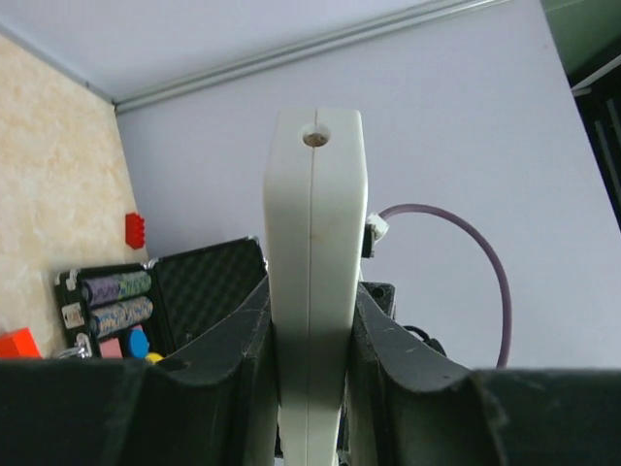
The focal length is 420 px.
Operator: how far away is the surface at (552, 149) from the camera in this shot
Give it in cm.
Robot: Seen from the camera, the surface at (552, 149) lies at a depth of 86.3 centimeters.
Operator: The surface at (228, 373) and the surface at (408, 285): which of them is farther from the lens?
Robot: Of the surface at (228, 373) and the surface at (408, 285), the one sitting further away is the surface at (408, 285).
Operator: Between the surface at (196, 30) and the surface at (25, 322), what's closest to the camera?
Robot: Of the surface at (196, 30) and the surface at (25, 322), the one in front from the camera's view is the surface at (25, 322).
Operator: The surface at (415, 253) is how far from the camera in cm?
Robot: Seen from the camera, the surface at (415, 253) lies at a depth of 87.8 centimeters.
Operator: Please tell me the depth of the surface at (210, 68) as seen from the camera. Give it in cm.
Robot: From the viewpoint of this photo, the surface at (210, 68) is 90.4 centimeters away.
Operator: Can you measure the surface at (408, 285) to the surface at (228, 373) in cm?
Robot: Measured in 3D, the distance from the surface at (408, 285) to the surface at (228, 373) is 84.3 centimeters.
